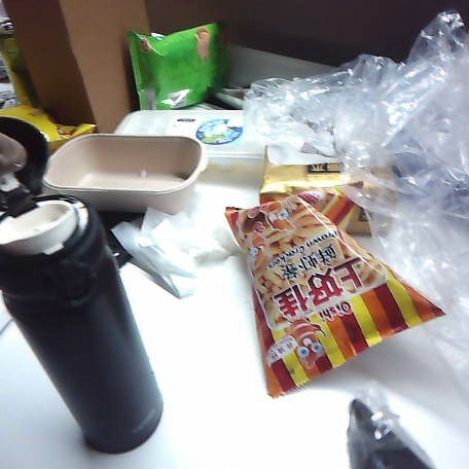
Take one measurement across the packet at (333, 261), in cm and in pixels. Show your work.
Actual span ≈ 14.4 cm
Edges: (316, 190), (356, 353)
Span in the image = √((356 - 316)² + (353 - 190)²) = 168 px
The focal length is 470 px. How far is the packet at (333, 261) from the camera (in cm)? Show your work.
Distance from the camera = focal length × actual span / span in the image = 470 × 14.4 / 168 = 40.3 cm
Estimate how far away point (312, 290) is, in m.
0.381
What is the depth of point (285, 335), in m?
0.379
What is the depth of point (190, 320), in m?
0.438
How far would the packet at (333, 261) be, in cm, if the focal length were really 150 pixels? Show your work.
Distance from the camera = focal length × actual span / span in the image = 150 × 14.4 / 168 = 12.9 cm
